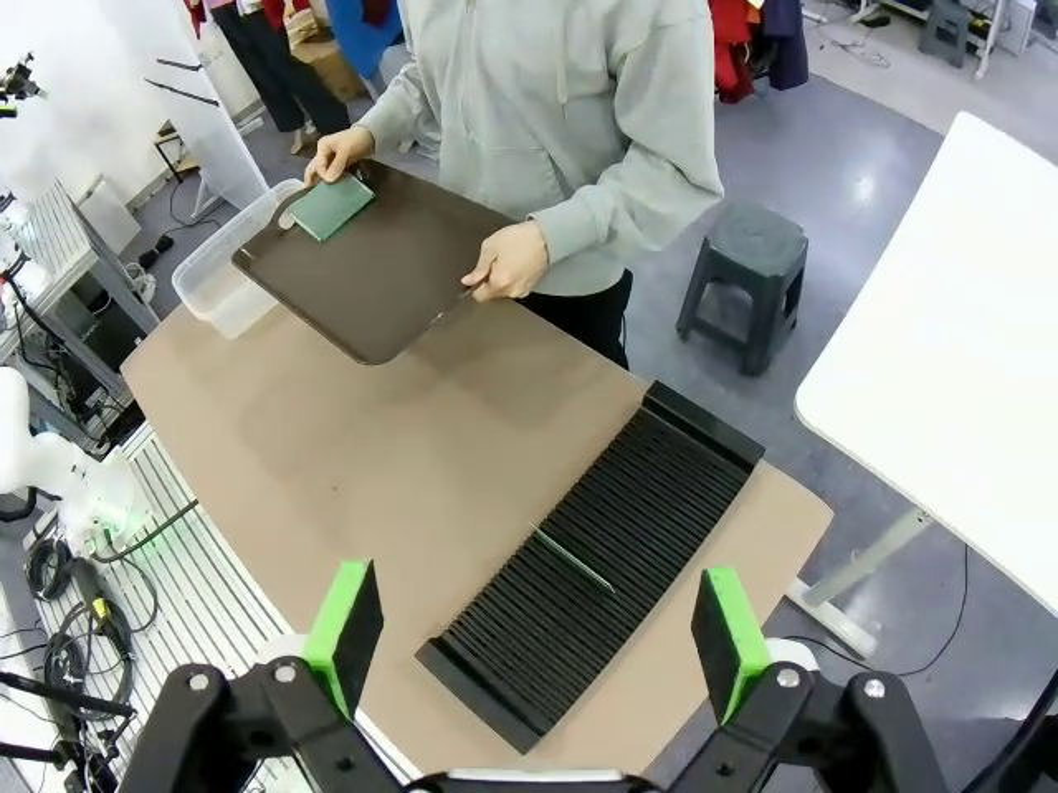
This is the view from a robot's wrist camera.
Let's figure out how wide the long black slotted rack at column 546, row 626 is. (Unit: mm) 175 millimetres
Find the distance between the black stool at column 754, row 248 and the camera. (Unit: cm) 155.1 centimetres
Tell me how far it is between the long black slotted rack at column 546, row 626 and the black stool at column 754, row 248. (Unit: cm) 129.6 centimetres
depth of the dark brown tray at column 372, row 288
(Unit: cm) 75.2 centimetres
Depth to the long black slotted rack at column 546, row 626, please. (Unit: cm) 67.8 centimetres
